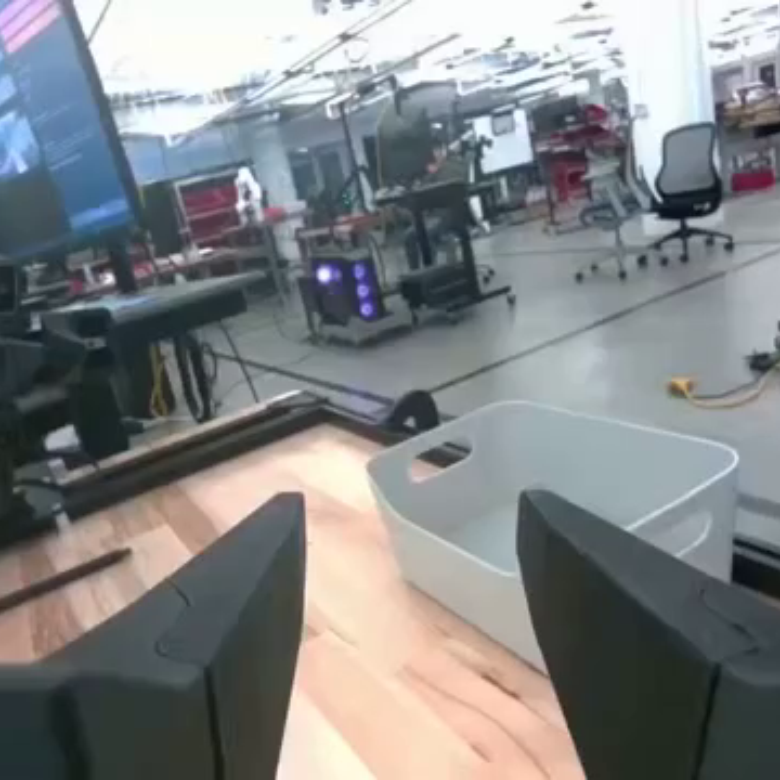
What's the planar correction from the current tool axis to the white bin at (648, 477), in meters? 0.171m to the right; 0.139m down
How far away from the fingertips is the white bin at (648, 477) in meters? 0.356m
